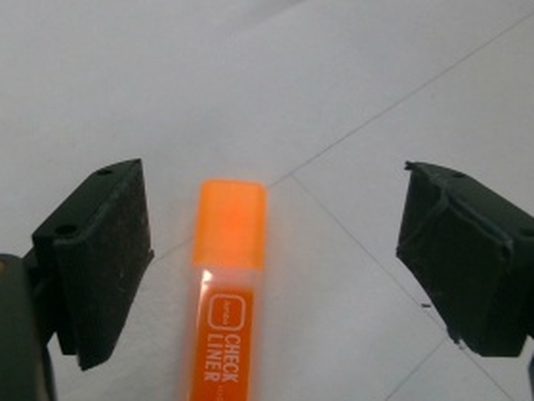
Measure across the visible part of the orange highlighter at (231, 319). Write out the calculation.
Real size ≈ 1.9 cm
Edge pixels: (198, 318), (257, 321)
Size in pixels = sqrt((257 - 198)^2 + (321 - 318)^2) = 59 px
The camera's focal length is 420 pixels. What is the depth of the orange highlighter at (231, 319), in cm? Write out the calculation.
Depth = focal length * real size / size in pixels = 420 * 1.9 / 59 = 13.5 cm
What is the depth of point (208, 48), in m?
0.22
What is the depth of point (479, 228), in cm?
8.0
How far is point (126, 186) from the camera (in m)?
0.09
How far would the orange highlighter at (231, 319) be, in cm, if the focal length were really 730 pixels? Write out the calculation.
Depth = focal length * real size / size in pixels = 730 * 1.9 / 59 = 23.5 cm
